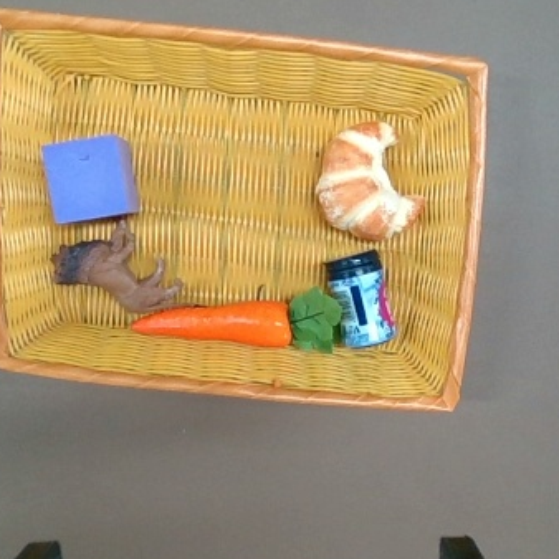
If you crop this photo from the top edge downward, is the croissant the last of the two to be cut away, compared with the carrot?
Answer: no
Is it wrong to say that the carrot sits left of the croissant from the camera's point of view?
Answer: no
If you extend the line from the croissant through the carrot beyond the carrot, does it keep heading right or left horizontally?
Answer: left
